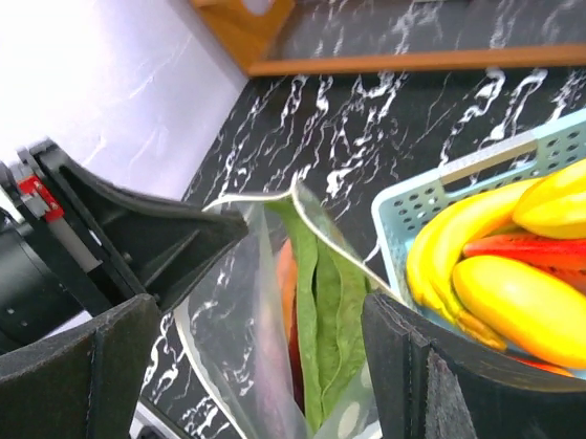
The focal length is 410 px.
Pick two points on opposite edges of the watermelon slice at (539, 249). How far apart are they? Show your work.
True span ≈ 2.3 cm
Opposite edges: (539, 266), (540, 237)
Span in the image = √((540 − 539)² + (266 − 237)²) = 29 px
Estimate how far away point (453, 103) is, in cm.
48.2
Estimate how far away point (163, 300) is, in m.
0.234
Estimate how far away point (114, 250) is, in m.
0.200
